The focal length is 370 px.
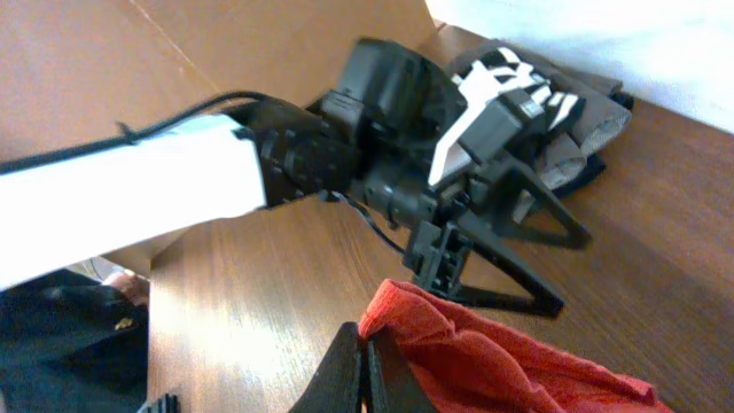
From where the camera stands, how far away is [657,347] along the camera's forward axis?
0.31 metres

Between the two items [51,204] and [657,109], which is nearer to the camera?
[51,204]

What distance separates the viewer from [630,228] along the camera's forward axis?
37.5 cm

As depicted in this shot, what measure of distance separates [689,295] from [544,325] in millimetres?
122

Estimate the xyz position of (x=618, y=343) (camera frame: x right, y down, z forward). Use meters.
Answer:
(0.226, 0.123, 0.327)

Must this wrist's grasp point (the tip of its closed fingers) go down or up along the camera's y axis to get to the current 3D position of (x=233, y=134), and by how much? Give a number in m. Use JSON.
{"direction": "up", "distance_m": 0.078}

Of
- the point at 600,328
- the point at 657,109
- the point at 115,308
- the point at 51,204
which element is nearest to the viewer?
the point at 51,204

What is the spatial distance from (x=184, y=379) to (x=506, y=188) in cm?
53.8

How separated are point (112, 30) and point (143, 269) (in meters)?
0.48

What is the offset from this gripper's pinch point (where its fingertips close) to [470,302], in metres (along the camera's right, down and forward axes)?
(0.067, 0.026, 0.137)

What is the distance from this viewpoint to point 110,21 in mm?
537

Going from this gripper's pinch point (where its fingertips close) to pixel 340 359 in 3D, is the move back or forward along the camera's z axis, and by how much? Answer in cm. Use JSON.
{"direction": "back", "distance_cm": 2.3}

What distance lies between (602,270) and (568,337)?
77mm

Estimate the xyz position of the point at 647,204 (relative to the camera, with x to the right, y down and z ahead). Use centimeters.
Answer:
(29.3, -0.1, 38.0)

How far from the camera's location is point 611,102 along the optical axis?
39.6 cm

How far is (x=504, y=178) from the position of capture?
27.9 centimetres

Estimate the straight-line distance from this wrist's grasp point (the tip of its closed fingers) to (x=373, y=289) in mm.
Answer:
394

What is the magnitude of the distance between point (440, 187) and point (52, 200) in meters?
0.22

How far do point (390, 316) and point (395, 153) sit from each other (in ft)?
0.70

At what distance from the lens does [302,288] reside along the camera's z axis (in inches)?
21.33

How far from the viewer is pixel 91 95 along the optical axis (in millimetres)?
577

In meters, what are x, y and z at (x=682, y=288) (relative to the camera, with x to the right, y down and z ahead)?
(0.283, 0.074, 0.327)

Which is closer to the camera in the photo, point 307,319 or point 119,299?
point 307,319

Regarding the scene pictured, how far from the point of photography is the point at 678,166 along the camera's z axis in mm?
387

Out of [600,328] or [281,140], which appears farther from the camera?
[600,328]

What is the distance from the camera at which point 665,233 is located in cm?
35.8

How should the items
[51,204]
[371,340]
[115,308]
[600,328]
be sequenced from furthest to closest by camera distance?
[115,308] > [600,328] > [51,204] > [371,340]
